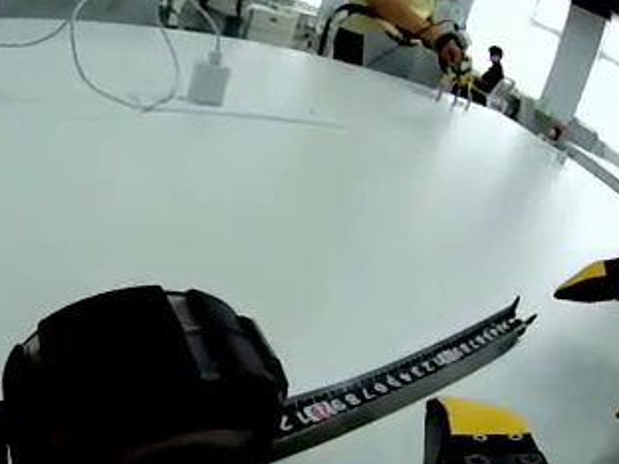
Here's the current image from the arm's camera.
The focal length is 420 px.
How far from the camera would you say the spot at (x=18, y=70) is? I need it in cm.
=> About 44.3 cm from the camera.
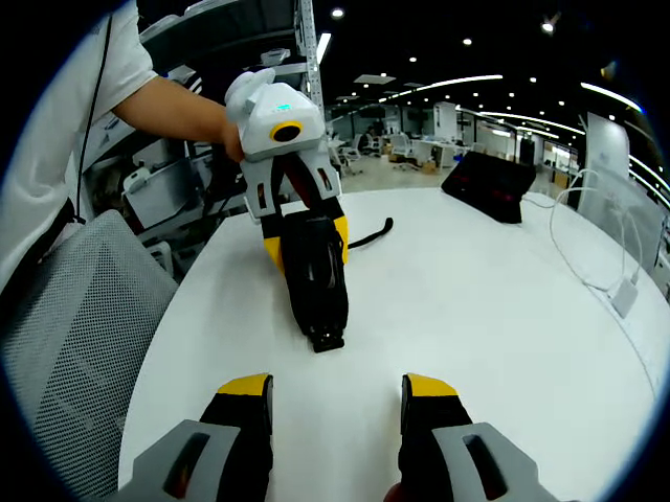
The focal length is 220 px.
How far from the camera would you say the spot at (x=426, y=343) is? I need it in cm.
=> About 15.9 cm from the camera.
